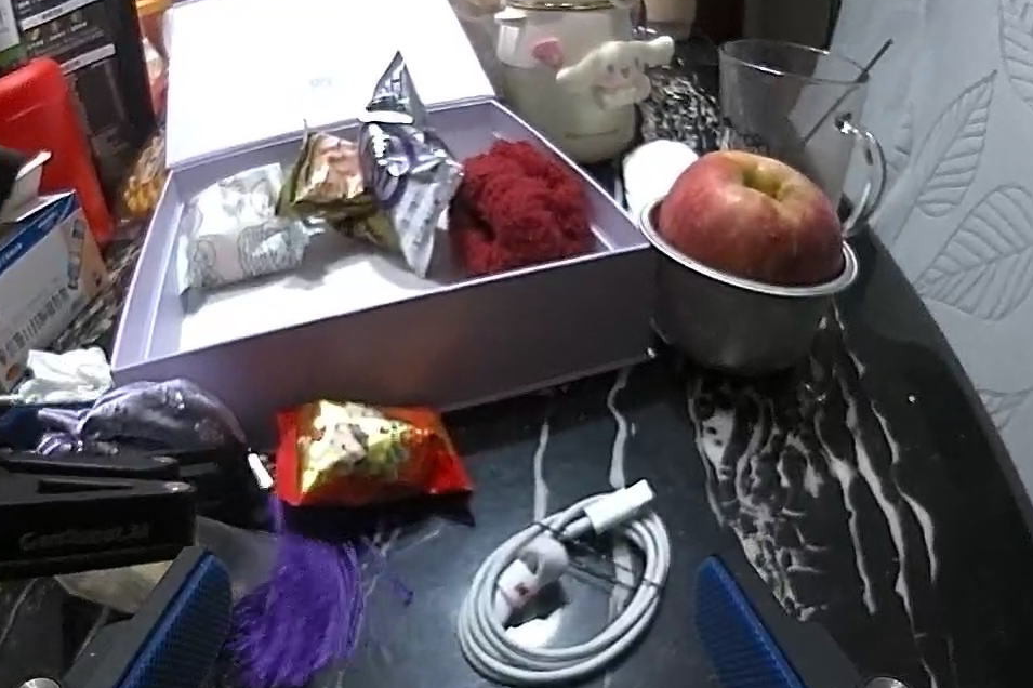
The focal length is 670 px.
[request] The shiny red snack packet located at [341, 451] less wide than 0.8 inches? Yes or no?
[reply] no
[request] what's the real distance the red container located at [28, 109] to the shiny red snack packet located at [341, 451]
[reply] approx 13.1 inches
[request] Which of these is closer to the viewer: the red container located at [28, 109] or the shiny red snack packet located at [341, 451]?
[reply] The shiny red snack packet is in front.
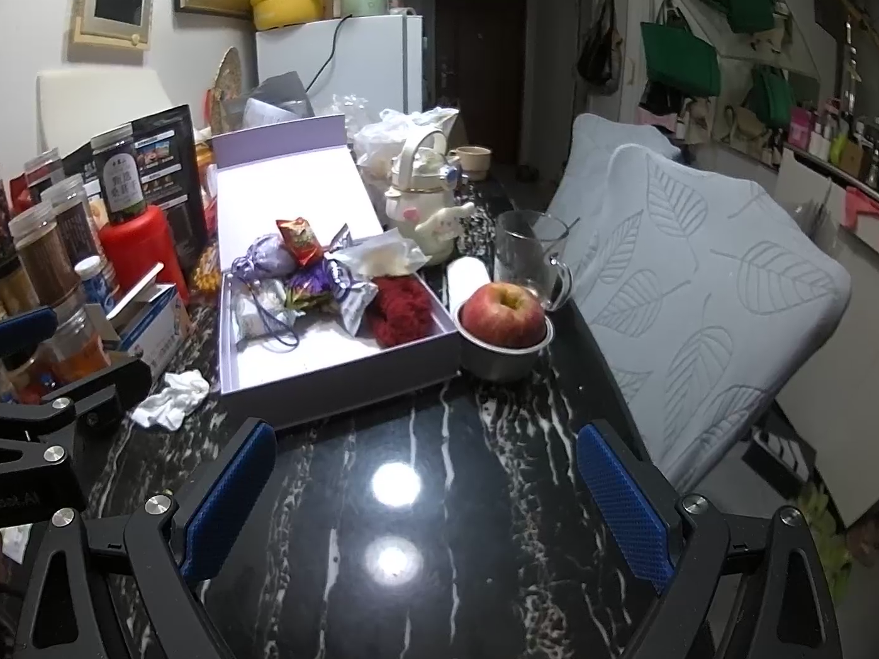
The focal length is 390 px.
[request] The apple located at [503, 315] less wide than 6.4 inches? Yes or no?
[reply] yes
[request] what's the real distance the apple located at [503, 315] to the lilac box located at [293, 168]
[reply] approx 16.5 inches
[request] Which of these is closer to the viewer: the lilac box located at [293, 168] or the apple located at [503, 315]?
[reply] The apple is in front.
